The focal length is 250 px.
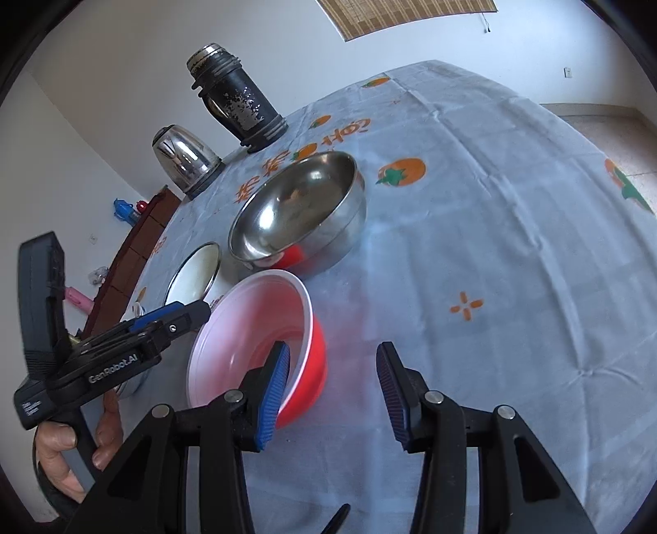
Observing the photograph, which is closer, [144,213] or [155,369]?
[155,369]

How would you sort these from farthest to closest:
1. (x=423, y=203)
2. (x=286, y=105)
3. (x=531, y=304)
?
(x=286, y=105) > (x=423, y=203) > (x=531, y=304)

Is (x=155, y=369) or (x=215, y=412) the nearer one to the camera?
(x=215, y=412)

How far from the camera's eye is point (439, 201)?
0.650 feet

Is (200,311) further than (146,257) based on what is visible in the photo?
No

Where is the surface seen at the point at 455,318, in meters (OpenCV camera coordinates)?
(0.078, 0.022, 0.143)

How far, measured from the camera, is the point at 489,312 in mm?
133

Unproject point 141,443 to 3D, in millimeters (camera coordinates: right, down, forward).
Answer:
(-57, 48, 48)

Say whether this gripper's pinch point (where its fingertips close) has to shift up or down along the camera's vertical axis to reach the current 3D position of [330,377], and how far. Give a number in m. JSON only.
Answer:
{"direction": "down", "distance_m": 0.028}

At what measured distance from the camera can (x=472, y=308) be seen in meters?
0.141

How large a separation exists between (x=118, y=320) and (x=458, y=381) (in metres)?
2.250

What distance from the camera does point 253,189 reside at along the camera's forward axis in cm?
41.8

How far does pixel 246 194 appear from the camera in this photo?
0.419 m

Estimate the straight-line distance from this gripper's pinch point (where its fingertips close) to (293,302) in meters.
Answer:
0.046

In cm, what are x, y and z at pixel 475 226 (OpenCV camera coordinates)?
(11.1, -4.3, 16.8)

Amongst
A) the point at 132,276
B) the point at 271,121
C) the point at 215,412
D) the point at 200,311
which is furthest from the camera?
the point at 132,276

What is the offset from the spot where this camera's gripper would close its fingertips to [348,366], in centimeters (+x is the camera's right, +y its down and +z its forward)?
(1.0, 2.0, 3.3)

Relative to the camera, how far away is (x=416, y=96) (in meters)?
0.344

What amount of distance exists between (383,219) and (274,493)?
0.241 m

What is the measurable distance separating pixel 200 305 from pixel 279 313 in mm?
63

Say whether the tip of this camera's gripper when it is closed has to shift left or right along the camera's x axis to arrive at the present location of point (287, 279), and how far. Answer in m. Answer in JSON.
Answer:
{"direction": "left", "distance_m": 0.028}

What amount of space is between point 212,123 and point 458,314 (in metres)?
2.237

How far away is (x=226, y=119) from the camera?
50.4 cm

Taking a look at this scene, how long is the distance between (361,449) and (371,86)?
71.8 centimetres

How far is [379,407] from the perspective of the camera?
5.42 inches

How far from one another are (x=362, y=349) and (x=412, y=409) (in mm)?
94

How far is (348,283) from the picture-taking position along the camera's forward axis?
20.1 cm
